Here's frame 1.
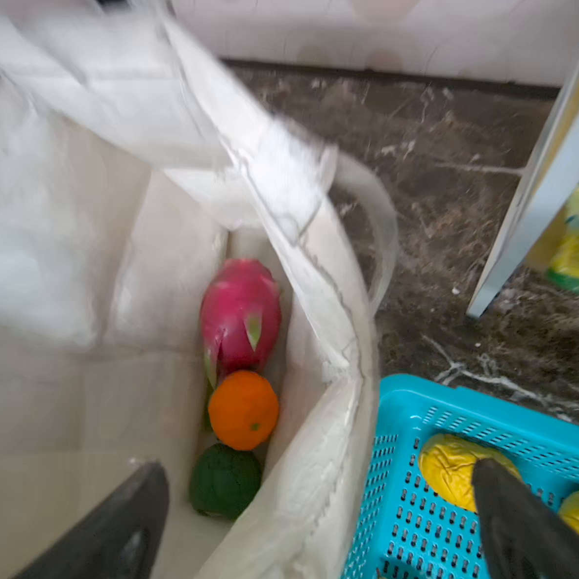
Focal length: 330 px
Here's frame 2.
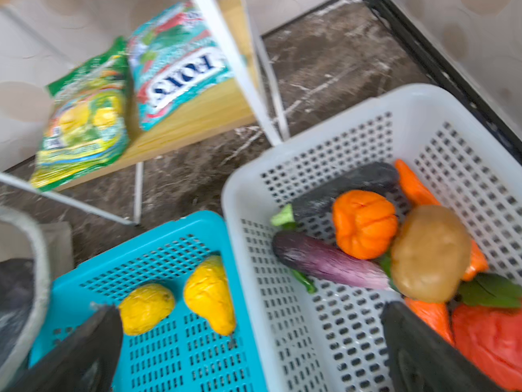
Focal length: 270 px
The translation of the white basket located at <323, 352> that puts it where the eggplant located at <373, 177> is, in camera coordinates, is 7 centimetres right, 18 centimetres up and 2 centimetres forward.
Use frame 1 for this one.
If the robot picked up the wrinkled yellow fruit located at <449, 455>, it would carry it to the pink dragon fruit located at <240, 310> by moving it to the left in the frame.
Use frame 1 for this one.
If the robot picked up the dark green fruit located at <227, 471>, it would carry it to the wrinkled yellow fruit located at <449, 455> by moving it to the right in the frame.
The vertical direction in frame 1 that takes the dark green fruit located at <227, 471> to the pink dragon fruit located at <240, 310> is up.
